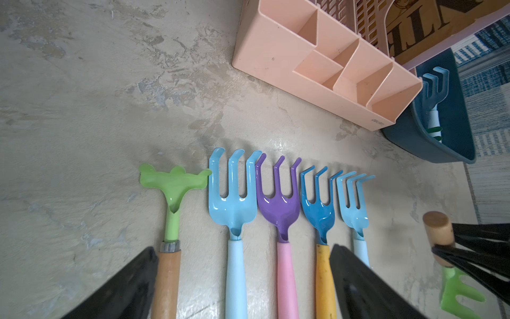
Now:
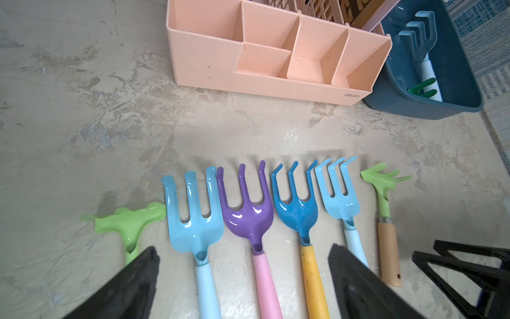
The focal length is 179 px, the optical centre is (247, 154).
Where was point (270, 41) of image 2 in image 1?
[326, 53]
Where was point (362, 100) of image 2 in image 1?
[381, 129]
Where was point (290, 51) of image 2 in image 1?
[342, 67]
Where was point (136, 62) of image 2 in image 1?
[198, 33]
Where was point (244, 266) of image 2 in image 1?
[267, 252]
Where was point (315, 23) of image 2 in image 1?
[369, 49]
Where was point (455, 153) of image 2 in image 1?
[443, 196]
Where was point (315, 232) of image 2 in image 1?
[330, 235]
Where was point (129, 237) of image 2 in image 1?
[171, 198]
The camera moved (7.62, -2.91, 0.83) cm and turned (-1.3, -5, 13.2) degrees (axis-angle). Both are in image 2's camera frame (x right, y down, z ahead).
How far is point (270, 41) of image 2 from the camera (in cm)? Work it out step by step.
Match in image 1: (326, 53)
Lens distortion: small, but non-square pixels can throw off triangulation
Depth ≈ 26.4 cm
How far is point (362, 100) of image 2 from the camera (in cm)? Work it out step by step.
Match in image 1: (381, 129)
Lens distortion: small
Corrected for the turn = (381, 129) rotated by (1.3, 5, -13.2) degrees = (397, 89)
Parallax in x = 397 - 362 = 35 px
Pixels from centre = 397 - 247 = 150 px
Depth = (focal length × move right - pixels from centre × move ahead) / parallax = (179 × 7.62 - 150 × 0.83) / 35 = (1363.98 - 124.5) / 35 = 1239.48 / 35 = 35.4 cm
